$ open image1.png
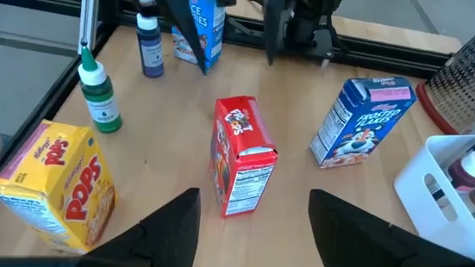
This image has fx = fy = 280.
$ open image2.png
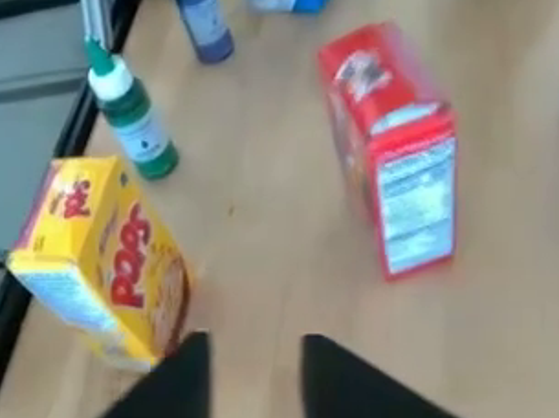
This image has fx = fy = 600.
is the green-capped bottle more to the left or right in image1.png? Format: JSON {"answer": "left"}
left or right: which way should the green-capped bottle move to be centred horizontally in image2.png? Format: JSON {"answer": "right"}
